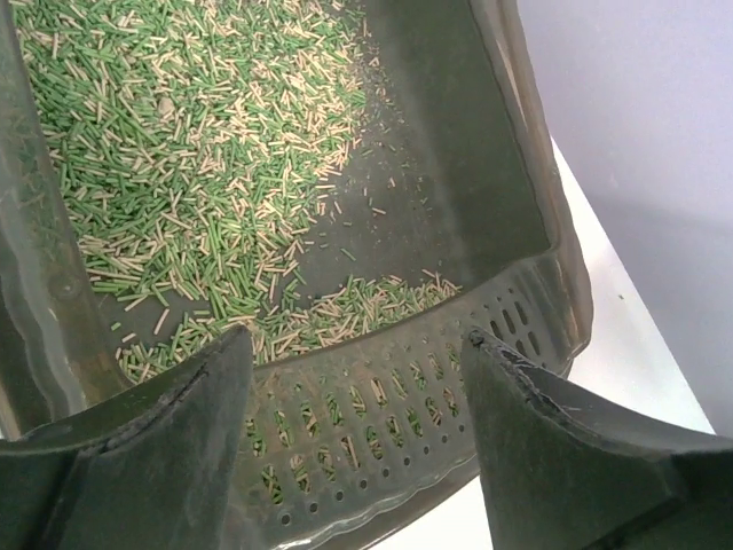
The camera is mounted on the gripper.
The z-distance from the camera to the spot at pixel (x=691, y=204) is 43.6 centimetres.
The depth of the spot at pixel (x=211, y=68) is 24.0 centimetres.
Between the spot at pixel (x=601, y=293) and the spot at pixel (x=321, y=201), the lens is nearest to the spot at pixel (x=321, y=201).
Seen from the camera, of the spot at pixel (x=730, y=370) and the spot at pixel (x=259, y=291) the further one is the spot at pixel (x=730, y=370).
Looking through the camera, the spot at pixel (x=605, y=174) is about 46.8 centimetres away.
